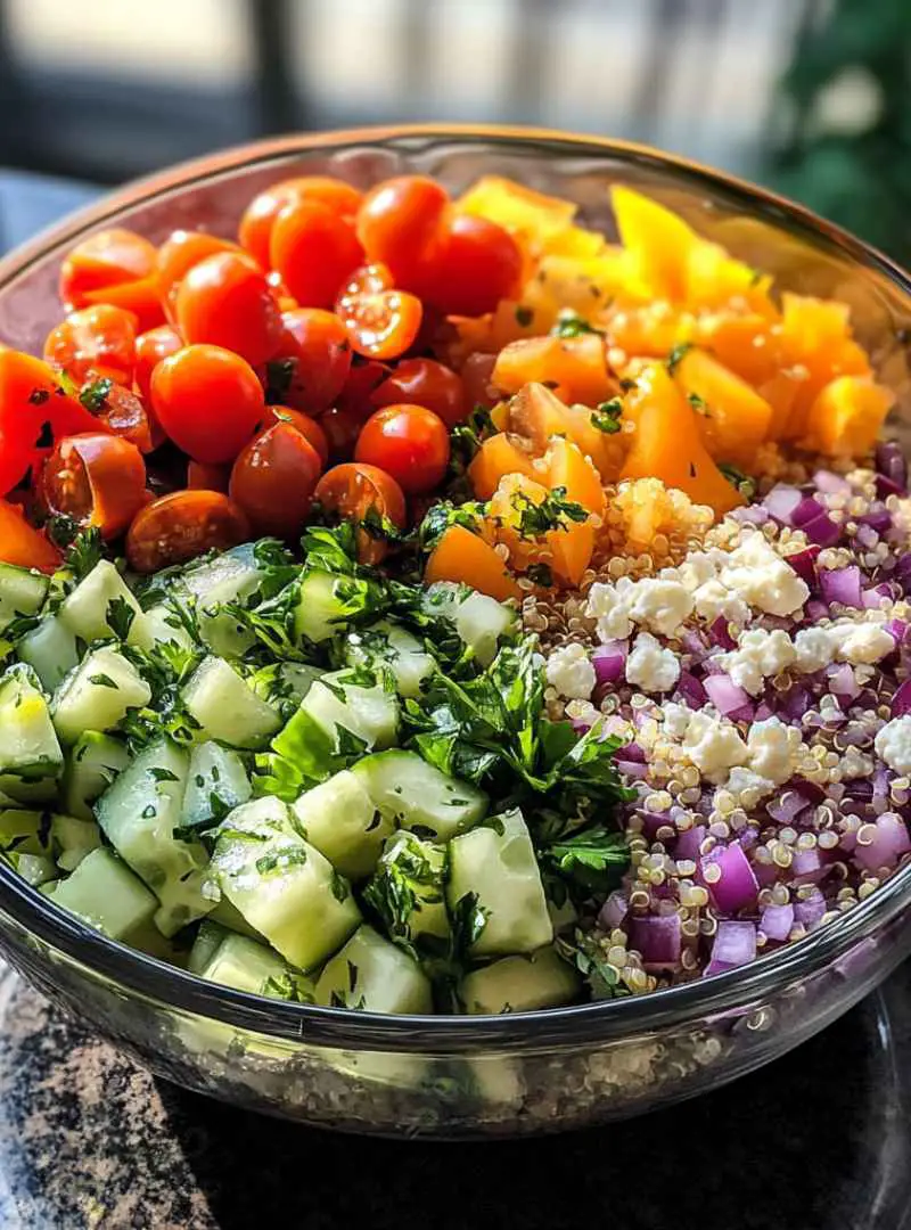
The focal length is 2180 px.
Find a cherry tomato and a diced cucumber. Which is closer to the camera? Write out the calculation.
Cherry tomato: pixel (183, 529), depth ≈ 42.8 cm
Diced cucumber: pixel (154, 833), depth ≈ 36.7 cm
Compare the depths: 36.7 < 42.8
Closer to the camera: diced cucumber
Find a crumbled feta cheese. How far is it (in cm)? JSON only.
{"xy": [763, 577], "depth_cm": 40.8}
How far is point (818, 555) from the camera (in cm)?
42.7
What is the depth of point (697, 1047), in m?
0.352
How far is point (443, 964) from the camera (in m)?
0.362
